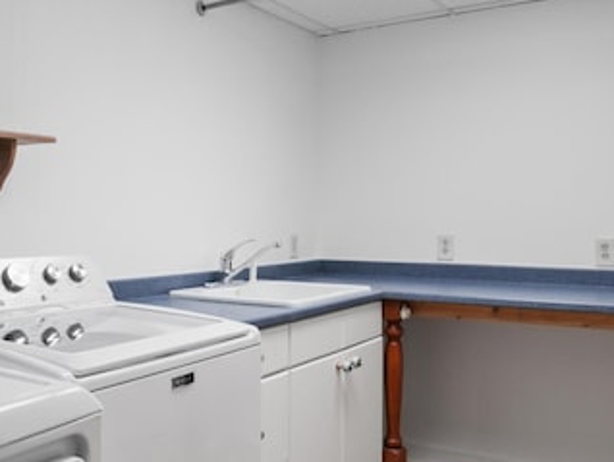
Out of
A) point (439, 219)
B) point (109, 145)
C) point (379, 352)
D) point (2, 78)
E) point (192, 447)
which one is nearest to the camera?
point (192, 447)

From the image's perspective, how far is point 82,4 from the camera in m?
2.26

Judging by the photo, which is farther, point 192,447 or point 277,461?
point 277,461

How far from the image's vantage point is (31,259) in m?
1.87

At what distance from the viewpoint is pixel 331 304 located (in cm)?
241

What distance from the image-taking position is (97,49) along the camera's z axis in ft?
7.61

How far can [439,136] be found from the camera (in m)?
3.34

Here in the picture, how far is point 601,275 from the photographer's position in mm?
3007

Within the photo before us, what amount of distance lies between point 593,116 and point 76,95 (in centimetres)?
212

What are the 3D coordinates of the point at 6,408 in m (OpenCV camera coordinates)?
(-0.45, 0.26, 0.99)

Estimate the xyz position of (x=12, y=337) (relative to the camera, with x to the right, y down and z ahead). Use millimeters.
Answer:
(-681, 245, 1552)

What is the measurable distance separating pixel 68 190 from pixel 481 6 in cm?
202

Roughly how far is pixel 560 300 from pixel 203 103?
5.11 ft

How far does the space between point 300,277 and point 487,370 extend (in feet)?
3.15

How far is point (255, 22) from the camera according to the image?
315cm

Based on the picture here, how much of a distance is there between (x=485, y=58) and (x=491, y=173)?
0.52 meters

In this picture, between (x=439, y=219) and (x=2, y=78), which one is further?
(x=439, y=219)

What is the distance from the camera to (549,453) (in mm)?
3114

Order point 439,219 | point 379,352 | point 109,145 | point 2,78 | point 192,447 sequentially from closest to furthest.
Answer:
point 192,447
point 2,78
point 109,145
point 379,352
point 439,219

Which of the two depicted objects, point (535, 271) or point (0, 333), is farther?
point (535, 271)

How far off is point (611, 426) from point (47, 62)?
8.61 ft

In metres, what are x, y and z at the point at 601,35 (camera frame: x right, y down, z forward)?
(1.22, -0.81, 3.02)

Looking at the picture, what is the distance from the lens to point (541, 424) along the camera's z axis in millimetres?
3133
